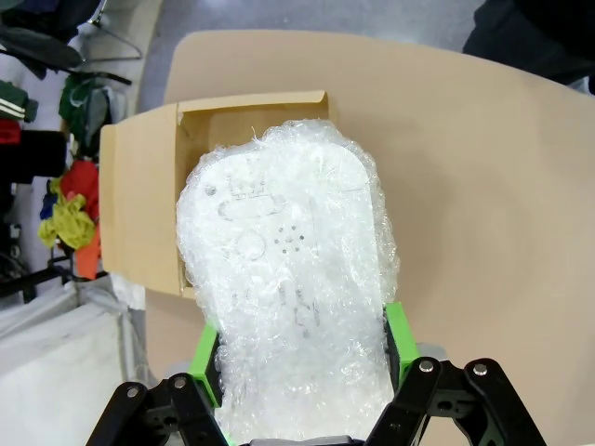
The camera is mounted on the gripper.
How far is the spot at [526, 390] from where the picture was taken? 0.408 m
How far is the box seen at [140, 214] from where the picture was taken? 0.426 m
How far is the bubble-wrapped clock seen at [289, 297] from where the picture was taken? 0.122 m
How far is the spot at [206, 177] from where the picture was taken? 0.120 m
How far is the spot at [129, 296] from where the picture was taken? 1.578 m
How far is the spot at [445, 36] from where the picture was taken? 1.158 m
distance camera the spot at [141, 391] 0.090 m
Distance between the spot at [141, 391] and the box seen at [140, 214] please 0.382 m
